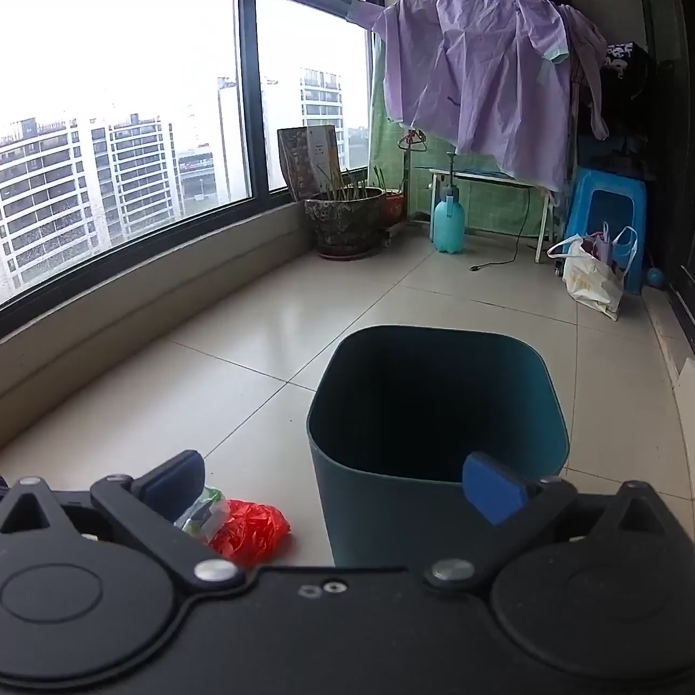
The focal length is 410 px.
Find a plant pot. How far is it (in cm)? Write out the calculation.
Location: (346, 227)
Edges: (313, 229), (381, 219)
Apparent size = √((381 − 313)² + (229 − 219)²) = 69 px
Actual size ≈ 27.3 cm
Depth = focal length × actual size ÷ apparent size = 410 × 27.3 ÷ 69 = 162.2 cm
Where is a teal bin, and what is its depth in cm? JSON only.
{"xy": [406, 401], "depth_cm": 50.8}
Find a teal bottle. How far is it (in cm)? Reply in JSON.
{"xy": [448, 217], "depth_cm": 151.7}
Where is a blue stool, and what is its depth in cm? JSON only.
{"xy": [608, 198], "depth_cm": 119.3}
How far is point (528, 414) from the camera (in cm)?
41.9
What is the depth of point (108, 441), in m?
0.73
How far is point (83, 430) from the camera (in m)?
0.76
